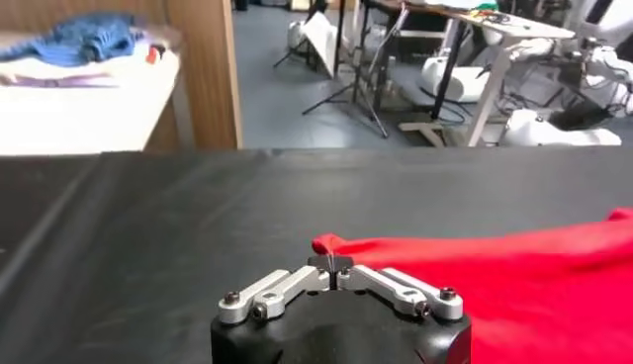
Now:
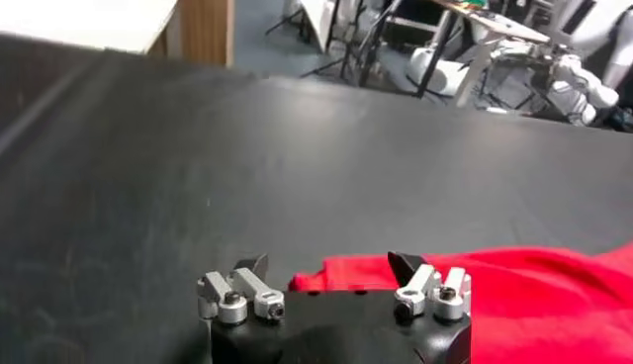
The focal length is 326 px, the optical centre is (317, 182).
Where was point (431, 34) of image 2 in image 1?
[440, 40]
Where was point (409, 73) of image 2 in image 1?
[423, 85]
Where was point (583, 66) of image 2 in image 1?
[619, 56]
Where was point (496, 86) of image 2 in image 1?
[517, 85]
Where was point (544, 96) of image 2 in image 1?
[576, 91]
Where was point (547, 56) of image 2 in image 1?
[576, 53]
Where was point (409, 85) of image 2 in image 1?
[425, 97]
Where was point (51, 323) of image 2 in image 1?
out of view
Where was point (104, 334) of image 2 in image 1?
out of view
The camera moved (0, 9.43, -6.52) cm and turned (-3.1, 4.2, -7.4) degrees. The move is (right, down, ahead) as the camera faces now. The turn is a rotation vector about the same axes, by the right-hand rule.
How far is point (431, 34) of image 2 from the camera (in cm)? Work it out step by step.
In image 1: (440, 40)
Lens distortion: small
With the camera's turn undone = (440, 40) rotated by (3.1, -4.2, 7.4) degrees = (434, 38)
Disparity in y = 38 − 34 = 4 px, too small to triangulate
Depth by eye ≈ 360.7 cm
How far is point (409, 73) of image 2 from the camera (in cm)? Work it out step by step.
In image 1: (423, 85)
Lens distortion: small
With the camera's turn undone = (423, 85) rotated by (3.1, -4.2, 7.4) degrees = (411, 81)
Disparity in y = 81 − 73 = 8 px, too small to triangulate
Depth by eye ≈ 297.8 cm
